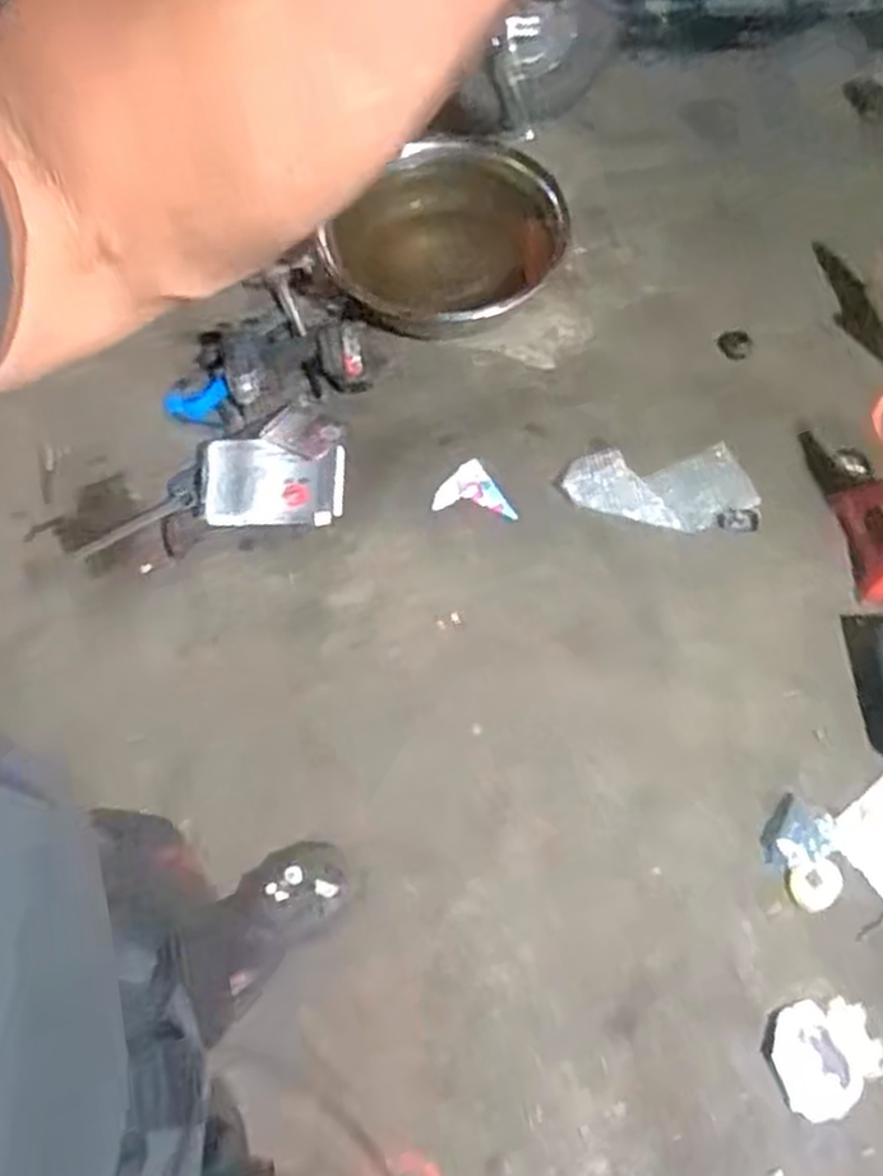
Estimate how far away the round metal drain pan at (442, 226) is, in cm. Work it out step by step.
Opposite edges: (369, 321), (537, 160)
Real span ~ 42.9 cm
Span in the image = sqrt((537 - 369)**2 + (321 - 160)**2) = 233 px
Focal length ~ 950 px
Depth = focal length * real span / span in the image = 950 * 42.9 / 233 = 174.9 cm
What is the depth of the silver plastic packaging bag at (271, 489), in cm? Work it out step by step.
Opposite edges: (199, 483), (345, 483)
Real span ~ 23.6 cm
Span in the image = 345 - 199 = 146 px
Depth = focal length * real span / span in the image = 950 * 23.6 / 146 = 153.6 cm
